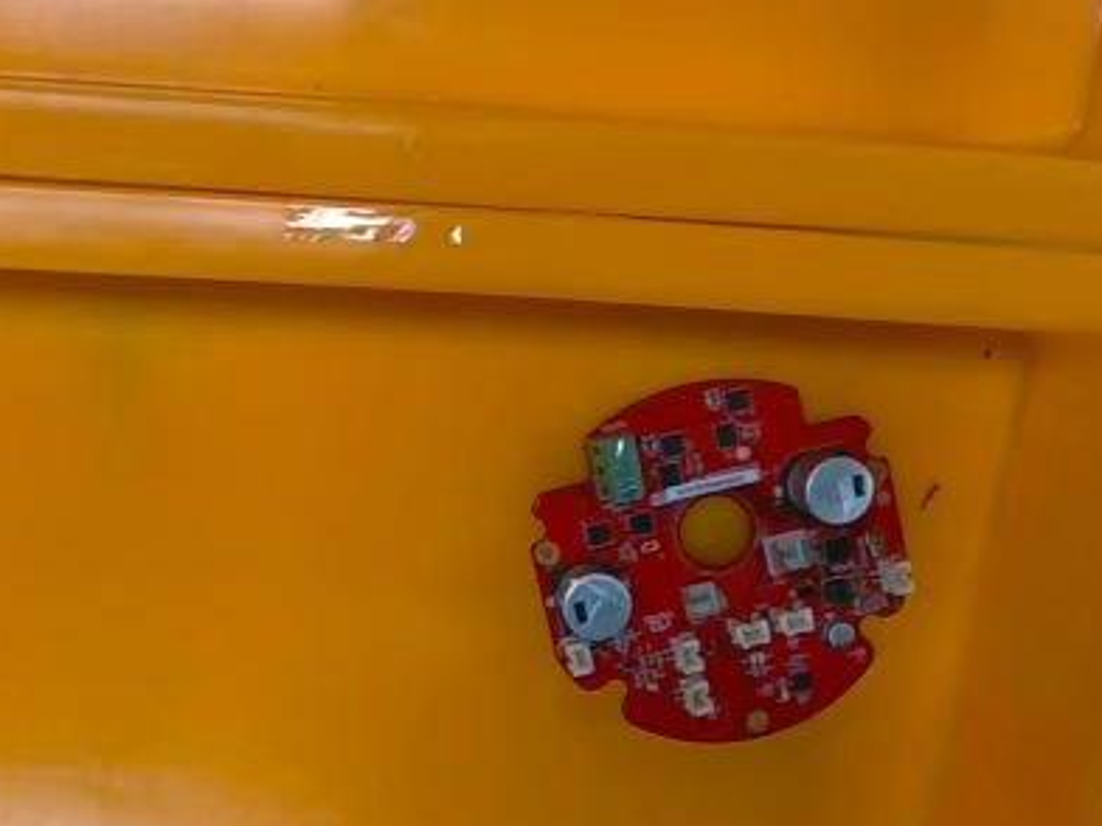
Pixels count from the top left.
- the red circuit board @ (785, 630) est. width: 91 mm
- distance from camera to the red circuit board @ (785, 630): 273 mm
